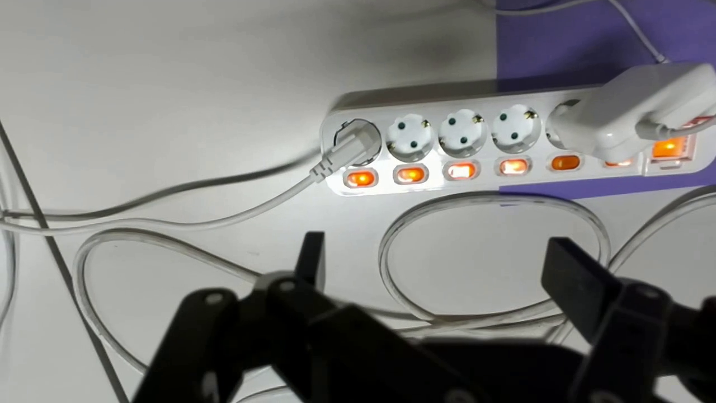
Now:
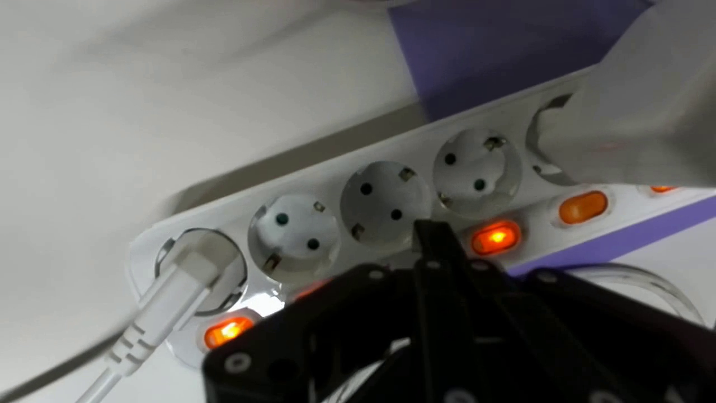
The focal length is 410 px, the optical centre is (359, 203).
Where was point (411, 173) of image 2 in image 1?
[481, 120]
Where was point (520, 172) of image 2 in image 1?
[538, 135]
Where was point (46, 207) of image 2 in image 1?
[267, 82]
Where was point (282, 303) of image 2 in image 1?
[392, 170]
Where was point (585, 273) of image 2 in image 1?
[554, 201]
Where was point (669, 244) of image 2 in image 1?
[610, 200]
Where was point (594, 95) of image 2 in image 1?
[587, 106]
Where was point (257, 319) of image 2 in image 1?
[376, 176]
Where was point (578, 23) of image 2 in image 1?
[604, 55]
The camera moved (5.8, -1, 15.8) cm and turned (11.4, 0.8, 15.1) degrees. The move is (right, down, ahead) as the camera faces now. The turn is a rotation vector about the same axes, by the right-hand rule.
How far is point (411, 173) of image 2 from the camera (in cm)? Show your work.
Match in image 1: (481, 120)
Lens distortion: small
Corrected for the turn = (481, 120) rotated by (-11.4, -0.8, -15.1) degrees = (457, 175)
Parallax in x = 457 - 411 = 46 px
Pixels from centre = 457 - 359 = 98 px
Depth = (focal length * move right - pixels from centre * move ahead) / parallax = (410 * 5.8 - 98 * 15.8) / 46 = (2378 - 1548.4) / 46 = 829.6 / 46 = 18.0 cm
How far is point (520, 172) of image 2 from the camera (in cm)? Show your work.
Match in image 1: (538, 135)
Lens distortion: small
Corrected for the turn = (538, 135) rotated by (-11.4, -0.8, -15.1) degrees = (515, 174)
Parallax in x = 515 - 520 = -5 px, too small to triangulate
Estimated depth: about 17.7 cm
